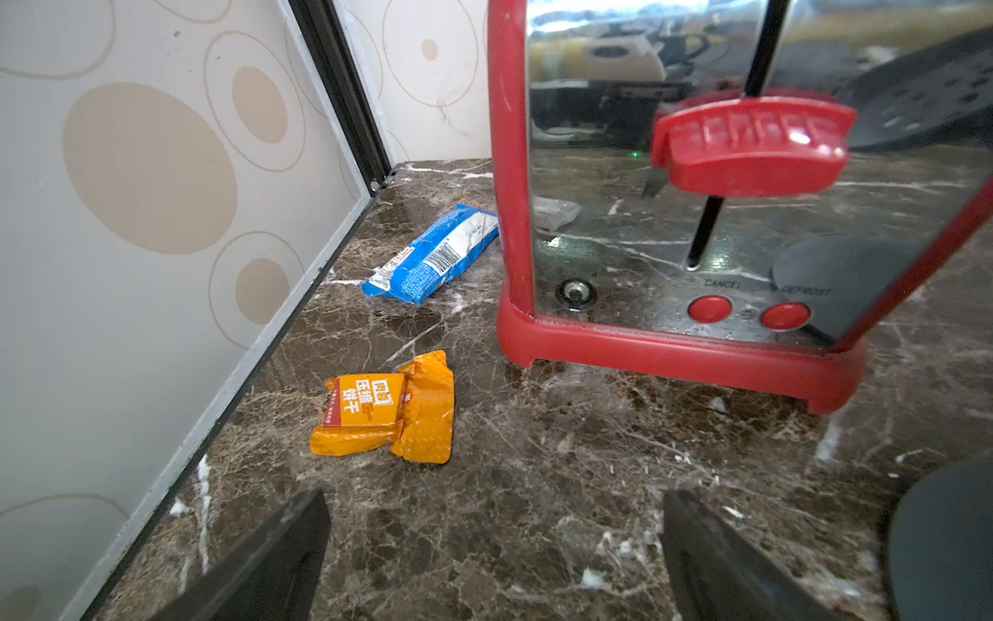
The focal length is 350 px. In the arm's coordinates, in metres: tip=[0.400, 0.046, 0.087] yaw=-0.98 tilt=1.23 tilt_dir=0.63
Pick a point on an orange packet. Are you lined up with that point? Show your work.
Orange packet: pixel (386, 408)
Where the gripper would land if lowered vertically: (516, 564)
Offset right in the image ≈ -0.066 m
Offset up in the image ≈ 0.066 m
Image right, in the arm's axes = (cos(yaw), sin(yaw)) = (cos(-0.98), sin(-0.98)) = (0.557, -0.830)
Image up, in the arm's axes = (-sin(yaw), cos(yaw)) = (0.830, 0.557)
Move = offset right · image right + offset up · image up = -0.066 · (0.557, -0.830) + 0.066 · (0.830, 0.557) = (0.018, 0.092) m
New position = tip + move = (0.400, 0.046) + (0.018, 0.092) = (0.418, 0.138) m
Distance to move = √(0.018² + 0.092²) = 0.094 m
Lined up (within 0.02 m)? 0.094 ≥ 0.02, so no
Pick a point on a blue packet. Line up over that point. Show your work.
Blue packet: pixel (433, 256)
Where the gripper would land if lowered vertically: (516, 564)
Offset right in the image ≈ -0.052 m
Offset up in the image ≈ 0.182 m
Image right, in the arm's axes = (cos(yaw), sin(yaw)) = (cos(-0.98), sin(-0.98)) = (0.557, -0.830)
Image up, in the arm's axes = (-sin(yaw), cos(yaw)) = (0.830, 0.557)
Move = offset right · image right + offset up · image up = -0.052 · (0.557, -0.830) + 0.182 · (0.830, 0.557) = (0.122, 0.145) m
New position = tip + move = (0.400, 0.046) + (0.122, 0.145) = (0.522, 0.191) m
Distance to move = √(0.122² + 0.145²) = 0.189 m
Lined up already (within 0.02 m)? 0.189 ≥ 0.02, so no
